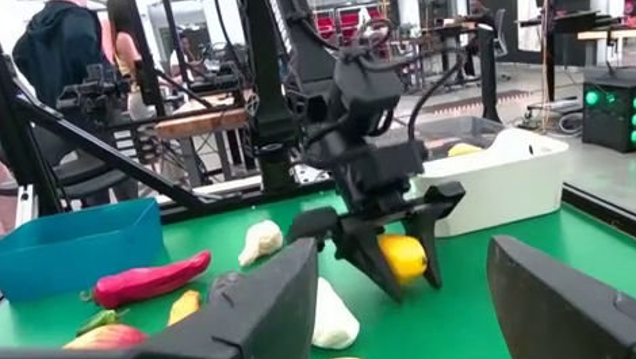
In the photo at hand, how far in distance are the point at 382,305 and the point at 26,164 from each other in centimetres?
59.0

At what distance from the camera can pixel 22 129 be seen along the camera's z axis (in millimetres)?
684

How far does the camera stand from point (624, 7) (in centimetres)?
324.8

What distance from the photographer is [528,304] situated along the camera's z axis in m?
0.080

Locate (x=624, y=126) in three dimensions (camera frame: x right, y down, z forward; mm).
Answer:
(2210, -382, 2970)

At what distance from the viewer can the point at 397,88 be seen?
0.409 m

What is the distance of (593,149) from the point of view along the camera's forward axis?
124.60 inches

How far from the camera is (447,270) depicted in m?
0.457

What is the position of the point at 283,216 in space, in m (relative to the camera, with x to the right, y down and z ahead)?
(-0.052, 0.057, 0.692)

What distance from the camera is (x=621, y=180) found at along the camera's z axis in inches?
100.17

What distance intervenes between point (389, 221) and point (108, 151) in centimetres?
50.2

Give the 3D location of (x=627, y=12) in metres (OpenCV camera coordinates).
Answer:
(2.428, -1.310, 3.237)

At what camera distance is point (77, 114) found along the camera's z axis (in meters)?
2.022

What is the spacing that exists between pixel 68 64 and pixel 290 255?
2465 mm

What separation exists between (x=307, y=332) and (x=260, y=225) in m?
0.488

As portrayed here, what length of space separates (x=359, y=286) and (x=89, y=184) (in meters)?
2.480

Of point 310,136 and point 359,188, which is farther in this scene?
point 310,136

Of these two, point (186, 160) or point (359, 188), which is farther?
point (186, 160)

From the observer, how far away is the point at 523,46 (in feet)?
14.746

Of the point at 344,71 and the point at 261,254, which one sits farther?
the point at 261,254

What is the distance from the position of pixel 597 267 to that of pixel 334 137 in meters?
0.291

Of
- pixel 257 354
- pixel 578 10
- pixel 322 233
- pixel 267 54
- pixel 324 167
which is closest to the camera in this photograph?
pixel 257 354

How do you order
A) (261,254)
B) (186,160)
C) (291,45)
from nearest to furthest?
(291,45) < (261,254) < (186,160)
